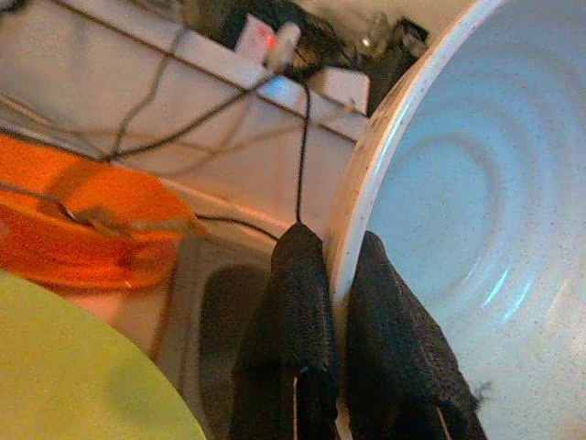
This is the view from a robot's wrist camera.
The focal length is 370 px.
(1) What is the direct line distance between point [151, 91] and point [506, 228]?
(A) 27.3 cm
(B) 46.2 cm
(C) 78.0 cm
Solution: (B)
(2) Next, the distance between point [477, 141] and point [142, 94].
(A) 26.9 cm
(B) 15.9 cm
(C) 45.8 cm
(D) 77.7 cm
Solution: (C)
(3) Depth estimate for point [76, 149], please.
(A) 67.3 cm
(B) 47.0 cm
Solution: (B)
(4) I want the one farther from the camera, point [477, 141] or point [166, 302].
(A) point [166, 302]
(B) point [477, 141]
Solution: (A)
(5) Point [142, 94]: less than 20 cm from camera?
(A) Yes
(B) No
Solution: (B)
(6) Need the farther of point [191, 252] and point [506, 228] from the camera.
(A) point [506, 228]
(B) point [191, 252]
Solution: (B)
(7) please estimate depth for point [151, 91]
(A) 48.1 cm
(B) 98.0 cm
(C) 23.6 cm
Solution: (A)
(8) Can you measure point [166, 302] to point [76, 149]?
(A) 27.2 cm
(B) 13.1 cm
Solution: (A)
